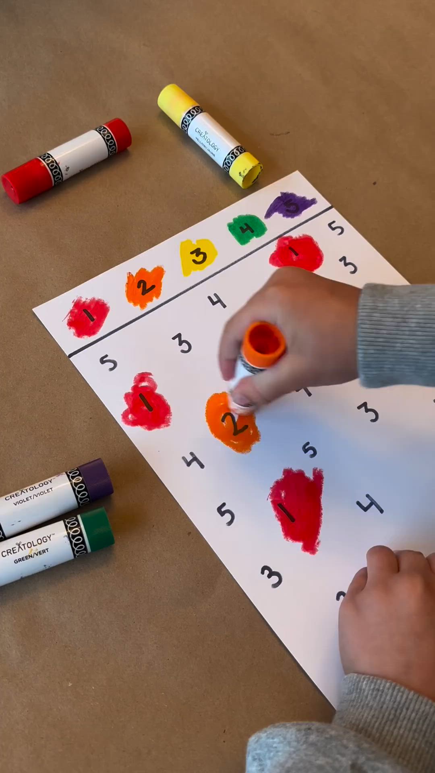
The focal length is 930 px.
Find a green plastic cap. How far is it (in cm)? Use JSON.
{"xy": [98, 529], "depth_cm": 56.5}
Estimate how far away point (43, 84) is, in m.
0.734
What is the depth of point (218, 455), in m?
0.611
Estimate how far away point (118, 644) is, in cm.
55.5
